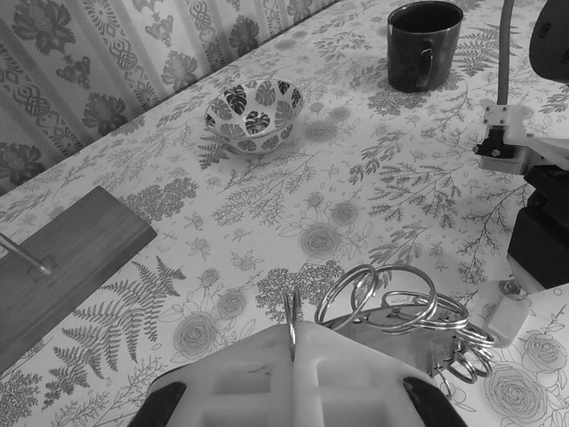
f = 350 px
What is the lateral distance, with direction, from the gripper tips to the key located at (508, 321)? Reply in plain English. Roughly 17.0 cm right.
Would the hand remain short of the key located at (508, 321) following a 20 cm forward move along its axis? No.
